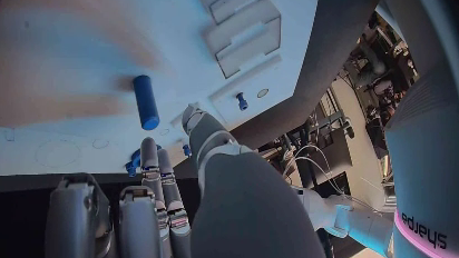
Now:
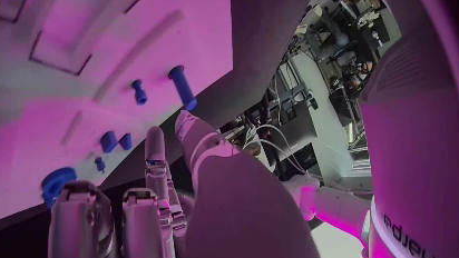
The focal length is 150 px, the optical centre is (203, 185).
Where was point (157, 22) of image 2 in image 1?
[265, 59]
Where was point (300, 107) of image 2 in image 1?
[337, 134]
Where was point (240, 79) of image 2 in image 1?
[294, 104]
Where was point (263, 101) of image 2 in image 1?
[305, 125]
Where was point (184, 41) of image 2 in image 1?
[273, 74]
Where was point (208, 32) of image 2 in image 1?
[287, 70]
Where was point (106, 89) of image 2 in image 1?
[220, 93]
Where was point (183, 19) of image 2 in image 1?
[278, 60]
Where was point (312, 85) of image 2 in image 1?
[350, 112]
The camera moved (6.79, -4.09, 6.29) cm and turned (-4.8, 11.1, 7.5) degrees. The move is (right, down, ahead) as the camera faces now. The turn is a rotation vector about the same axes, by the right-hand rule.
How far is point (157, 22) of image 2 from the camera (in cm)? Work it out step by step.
In image 1: (265, 59)
Lens distortion: too large to triangulate
Estimated depth ≈ 9.2 cm
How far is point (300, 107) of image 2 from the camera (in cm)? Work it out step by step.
In image 1: (337, 134)
Lens distortion: too large to triangulate
Estimated depth ≈ 123.0 cm
